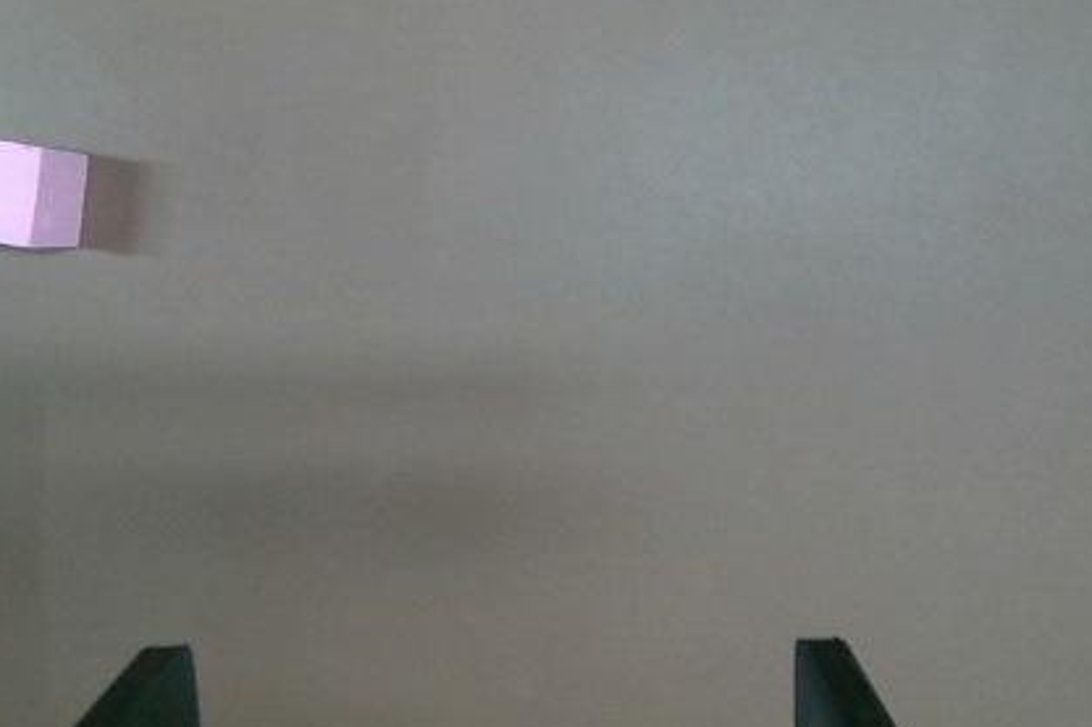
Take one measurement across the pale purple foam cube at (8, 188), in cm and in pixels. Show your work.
Real size ≈ 5.8 cm
Opposite edges: (0, 241), (15, 143)
Apparent size = sqrt((15 - 0)^2 + (241 - 143)^2) = 99 px
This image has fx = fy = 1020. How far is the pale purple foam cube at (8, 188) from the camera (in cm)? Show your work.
Distance = focal length * real size / apparent size = 1020 * 5.8 / 99 = 59.8 cm
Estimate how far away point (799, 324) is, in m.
0.634
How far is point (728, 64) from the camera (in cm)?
62.9
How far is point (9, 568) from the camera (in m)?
0.661
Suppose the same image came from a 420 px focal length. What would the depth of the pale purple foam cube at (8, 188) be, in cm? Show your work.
Distance = focal length * real size / apparent size = 420 * 5.8 / 99 = 24.6 cm
